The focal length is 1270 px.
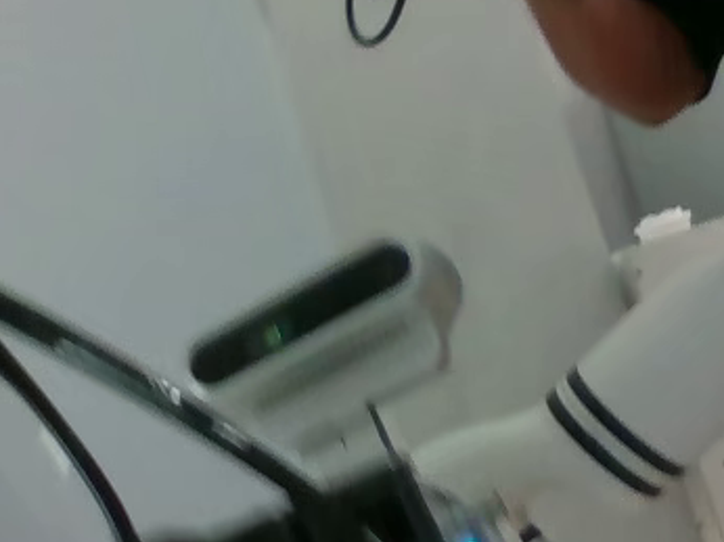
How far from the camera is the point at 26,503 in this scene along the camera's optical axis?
28.93 inches

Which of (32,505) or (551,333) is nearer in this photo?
(32,505)

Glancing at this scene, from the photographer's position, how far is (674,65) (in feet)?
3.376

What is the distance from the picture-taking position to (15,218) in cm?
78.0

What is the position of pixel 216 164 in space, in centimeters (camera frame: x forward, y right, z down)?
(79.6, -9.1, -6.7)

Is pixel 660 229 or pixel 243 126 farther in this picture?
pixel 660 229

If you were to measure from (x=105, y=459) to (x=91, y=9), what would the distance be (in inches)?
11.13

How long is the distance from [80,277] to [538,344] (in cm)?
123.0

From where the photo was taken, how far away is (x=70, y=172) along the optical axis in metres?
0.787

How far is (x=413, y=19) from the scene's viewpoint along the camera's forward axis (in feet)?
6.335

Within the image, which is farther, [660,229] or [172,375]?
[660,229]

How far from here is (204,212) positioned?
2.596ft

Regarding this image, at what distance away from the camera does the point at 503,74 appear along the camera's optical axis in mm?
1958

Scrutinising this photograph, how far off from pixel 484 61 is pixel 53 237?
49.69 inches

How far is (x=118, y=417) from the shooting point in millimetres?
771

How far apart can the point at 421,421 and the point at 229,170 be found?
3.692ft

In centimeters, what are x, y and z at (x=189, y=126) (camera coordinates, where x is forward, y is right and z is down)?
(79.7, -10.8, -9.1)

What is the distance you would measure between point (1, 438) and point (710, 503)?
143.7 centimetres

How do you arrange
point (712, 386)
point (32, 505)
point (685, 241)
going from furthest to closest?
1. point (685, 241)
2. point (32, 505)
3. point (712, 386)

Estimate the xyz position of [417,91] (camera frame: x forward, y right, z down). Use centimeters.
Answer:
(192.0, 8.0, -26.5)

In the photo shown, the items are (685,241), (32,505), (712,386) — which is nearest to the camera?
(712,386)

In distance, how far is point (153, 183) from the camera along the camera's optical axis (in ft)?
2.595

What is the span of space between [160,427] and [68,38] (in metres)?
0.251
